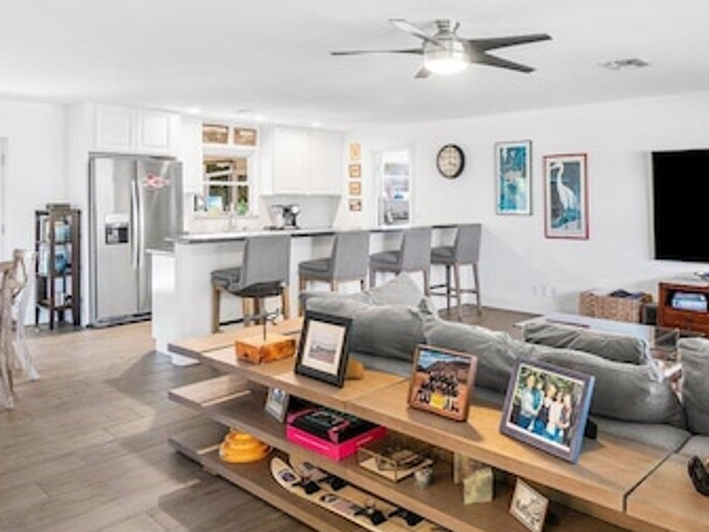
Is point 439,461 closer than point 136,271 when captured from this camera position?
Yes

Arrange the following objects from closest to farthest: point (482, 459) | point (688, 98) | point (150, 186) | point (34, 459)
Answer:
1. point (482, 459)
2. point (34, 459)
3. point (688, 98)
4. point (150, 186)

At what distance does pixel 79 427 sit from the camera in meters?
3.99

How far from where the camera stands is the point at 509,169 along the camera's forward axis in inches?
270

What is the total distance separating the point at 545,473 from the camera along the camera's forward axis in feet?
5.51

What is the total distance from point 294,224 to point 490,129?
2.77 meters

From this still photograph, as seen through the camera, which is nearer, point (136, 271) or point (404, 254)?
point (404, 254)

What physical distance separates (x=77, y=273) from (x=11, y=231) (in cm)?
77

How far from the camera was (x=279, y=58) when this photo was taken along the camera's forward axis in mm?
4305

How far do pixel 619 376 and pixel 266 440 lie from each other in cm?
165

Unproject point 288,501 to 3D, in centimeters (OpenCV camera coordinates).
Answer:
(-25, 96, 278)

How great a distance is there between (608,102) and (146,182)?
4913 mm

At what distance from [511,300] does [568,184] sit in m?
1.51

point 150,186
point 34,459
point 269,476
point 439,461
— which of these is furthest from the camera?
point 150,186

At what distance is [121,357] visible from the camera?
18.1ft

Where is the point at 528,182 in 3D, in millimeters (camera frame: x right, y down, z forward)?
(1970, -941, 6675)

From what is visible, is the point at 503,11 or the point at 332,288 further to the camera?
the point at 332,288

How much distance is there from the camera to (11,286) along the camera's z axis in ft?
14.9

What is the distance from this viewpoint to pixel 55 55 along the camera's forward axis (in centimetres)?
447

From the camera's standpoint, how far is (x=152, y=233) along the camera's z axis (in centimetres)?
708

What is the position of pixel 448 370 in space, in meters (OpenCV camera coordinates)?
(0.33, 0.35, 2.15)

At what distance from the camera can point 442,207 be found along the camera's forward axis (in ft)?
25.3

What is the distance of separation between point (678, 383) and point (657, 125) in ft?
13.7
